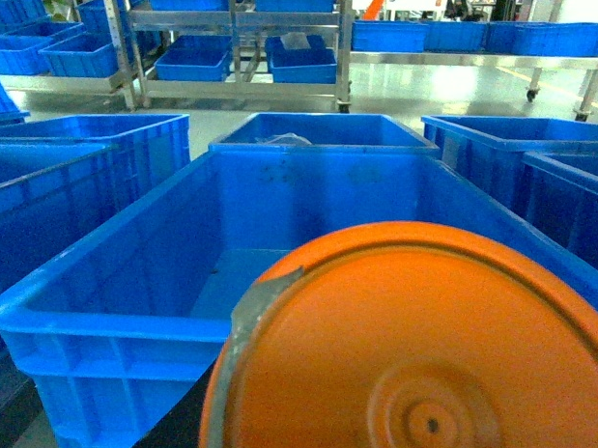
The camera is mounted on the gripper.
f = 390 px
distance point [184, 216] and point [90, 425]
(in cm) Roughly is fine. Straight line: 25 cm.
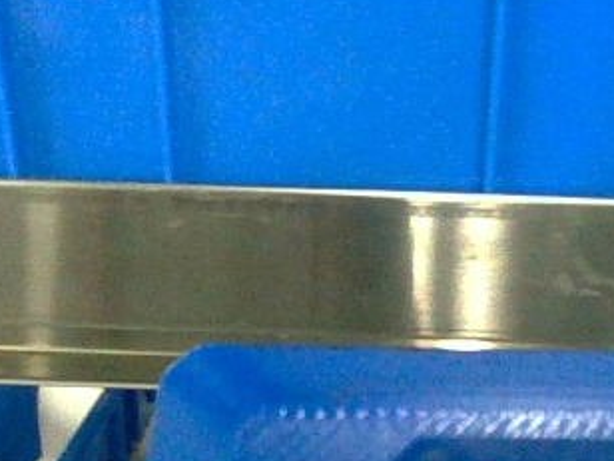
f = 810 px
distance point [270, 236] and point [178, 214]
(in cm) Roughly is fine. Straight line: 4 cm.
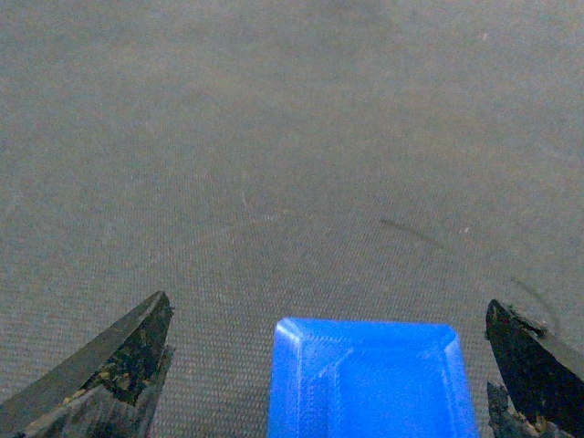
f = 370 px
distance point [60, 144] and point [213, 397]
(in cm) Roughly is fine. Straight line: 19 cm.
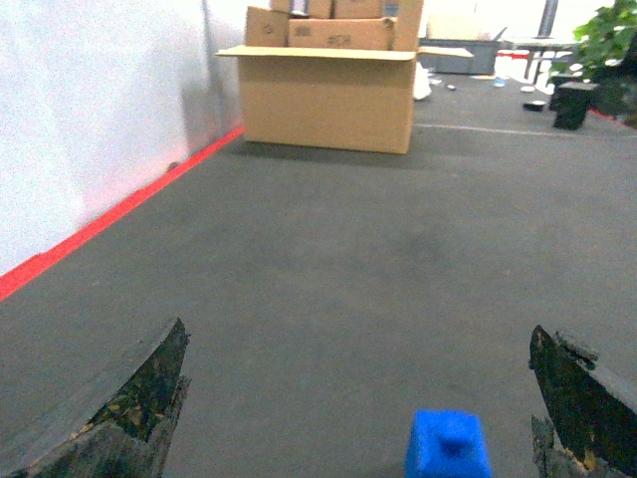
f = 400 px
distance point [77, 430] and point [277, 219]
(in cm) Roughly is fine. Straight line: 67 cm.
